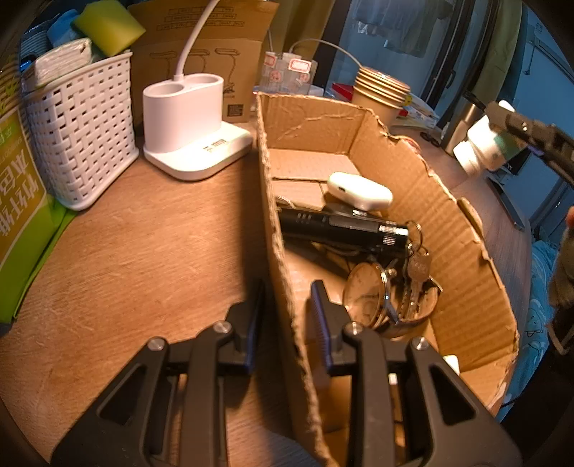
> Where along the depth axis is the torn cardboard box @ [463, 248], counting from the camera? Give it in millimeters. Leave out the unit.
109
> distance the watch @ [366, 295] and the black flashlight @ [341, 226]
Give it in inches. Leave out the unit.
1.7
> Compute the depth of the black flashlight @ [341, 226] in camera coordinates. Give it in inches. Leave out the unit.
5.0
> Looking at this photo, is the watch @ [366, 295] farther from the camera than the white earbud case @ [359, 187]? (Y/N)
N
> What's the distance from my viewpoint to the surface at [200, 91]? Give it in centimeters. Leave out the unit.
16.2
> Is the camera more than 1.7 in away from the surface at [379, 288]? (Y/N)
Y
